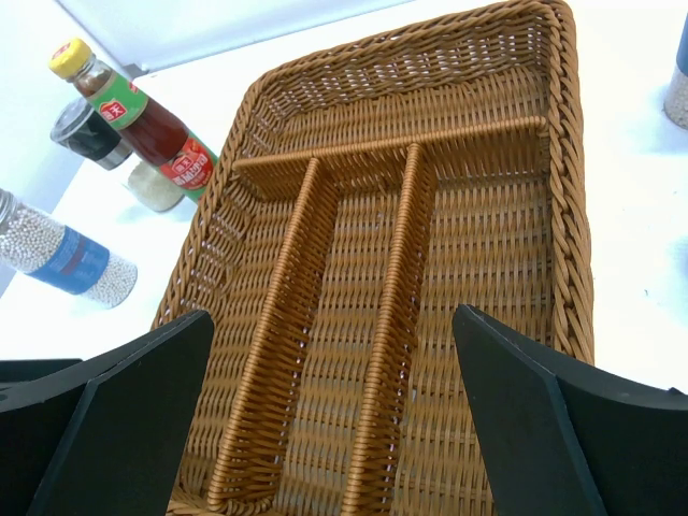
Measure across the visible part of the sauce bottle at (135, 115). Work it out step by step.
Actual size ~ 4.0 cm
Edges: (120, 133), (150, 98)
Size in the image = sqrt((150 - 120)**2 + (133 - 98)**2) = 46 px
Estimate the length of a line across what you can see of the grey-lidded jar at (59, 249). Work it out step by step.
Actual size ~ 5.5 cm
Edges: (42, 280), (71, 229)
Size in the image = sqrt((71 - 42)**2 + (280 - 229)**2) = 59 px
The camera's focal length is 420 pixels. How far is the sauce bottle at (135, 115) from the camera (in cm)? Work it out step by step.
Distance = focal length * actual size / size in the image = 420 * 4.0 / 46 = 36.5 cm
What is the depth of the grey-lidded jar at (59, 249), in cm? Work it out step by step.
Distance = focal length * actual size / size in the image = 420 * 5.5 / 59 = 39.2 cm
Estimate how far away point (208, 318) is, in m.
0.14
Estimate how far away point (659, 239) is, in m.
0.26
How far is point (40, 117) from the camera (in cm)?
66.4
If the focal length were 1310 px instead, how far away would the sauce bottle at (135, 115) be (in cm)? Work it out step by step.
Distance = focal length * actual size / size in the image = 1310 * 4.0 / 46 = 113.9 cm
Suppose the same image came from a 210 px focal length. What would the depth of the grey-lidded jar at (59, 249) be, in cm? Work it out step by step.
Distance = focal length * actual size / size in the image = 210 * 5.5 / 59 = 19.6 cm
